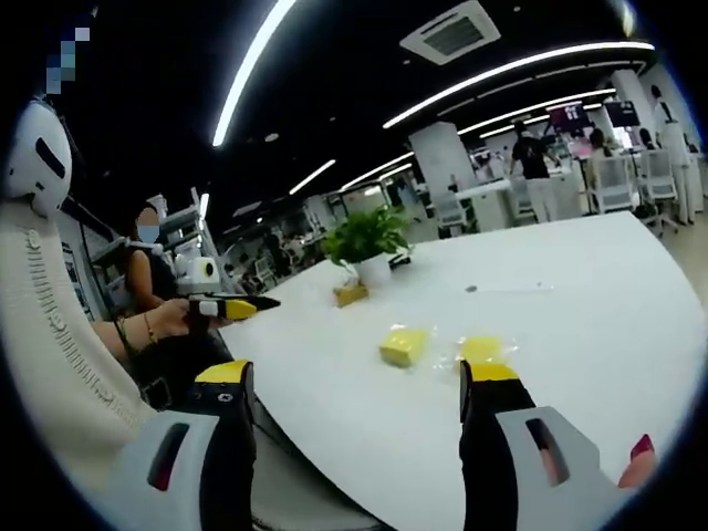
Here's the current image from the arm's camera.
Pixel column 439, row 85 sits 3.1 m from the camera.
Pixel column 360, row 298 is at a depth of 0.9 m.
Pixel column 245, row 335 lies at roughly 1.0 m from the camera.
